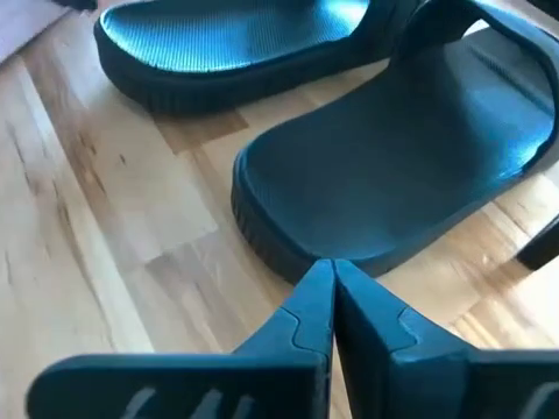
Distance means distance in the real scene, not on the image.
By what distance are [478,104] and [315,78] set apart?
9.5 cm

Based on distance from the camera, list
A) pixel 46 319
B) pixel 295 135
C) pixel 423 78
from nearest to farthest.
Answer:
1. pixel 46 319
2. pixel 295 135
3. pixel 423 78

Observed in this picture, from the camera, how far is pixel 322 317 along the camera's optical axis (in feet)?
0.229

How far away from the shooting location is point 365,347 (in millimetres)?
70

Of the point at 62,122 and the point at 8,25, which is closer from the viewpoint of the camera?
the point at 62,122

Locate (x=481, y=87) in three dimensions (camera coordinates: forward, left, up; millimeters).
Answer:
(203, -113, 68)

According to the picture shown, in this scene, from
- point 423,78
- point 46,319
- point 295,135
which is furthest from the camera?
point 423,78

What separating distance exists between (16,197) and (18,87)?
7.3 cm

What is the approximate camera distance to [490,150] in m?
0.176

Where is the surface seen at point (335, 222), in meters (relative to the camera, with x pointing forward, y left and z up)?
(0.145, -0.022, -0.005)

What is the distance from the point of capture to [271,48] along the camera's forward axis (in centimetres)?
20.9

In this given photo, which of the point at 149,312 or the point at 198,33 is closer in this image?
the point at 149,312

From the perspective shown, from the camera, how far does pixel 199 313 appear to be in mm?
147

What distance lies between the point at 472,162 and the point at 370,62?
0.114 metres

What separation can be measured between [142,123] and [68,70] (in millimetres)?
59

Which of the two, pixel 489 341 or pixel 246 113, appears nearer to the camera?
pixel 489 341

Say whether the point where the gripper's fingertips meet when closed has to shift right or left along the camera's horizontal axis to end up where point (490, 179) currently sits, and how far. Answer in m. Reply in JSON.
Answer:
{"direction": "right", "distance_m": 0.079}

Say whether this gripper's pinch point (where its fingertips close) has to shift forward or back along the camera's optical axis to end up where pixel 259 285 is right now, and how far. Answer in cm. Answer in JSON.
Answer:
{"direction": "forward", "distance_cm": 4.8}

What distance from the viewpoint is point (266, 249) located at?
150 millimetres

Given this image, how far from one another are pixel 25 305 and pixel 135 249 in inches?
1.66

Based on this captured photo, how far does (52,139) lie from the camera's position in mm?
186

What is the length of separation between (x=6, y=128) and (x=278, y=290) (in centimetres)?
15.2

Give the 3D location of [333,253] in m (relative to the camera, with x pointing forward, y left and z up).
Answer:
(0.137, -0.020, -0.016)

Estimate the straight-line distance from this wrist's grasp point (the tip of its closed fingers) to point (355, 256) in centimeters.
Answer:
3.1

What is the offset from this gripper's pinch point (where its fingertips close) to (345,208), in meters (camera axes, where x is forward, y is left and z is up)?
(0.041, -0.010, 0.019)

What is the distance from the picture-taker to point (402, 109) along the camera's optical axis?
189 mm

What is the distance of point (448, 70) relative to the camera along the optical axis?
210mm
